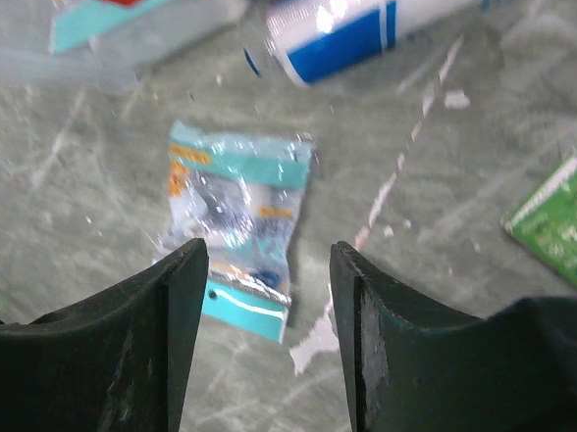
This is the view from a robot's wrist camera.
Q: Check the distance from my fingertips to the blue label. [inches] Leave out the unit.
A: 3.4
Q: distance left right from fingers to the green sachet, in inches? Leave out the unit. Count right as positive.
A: 3.7
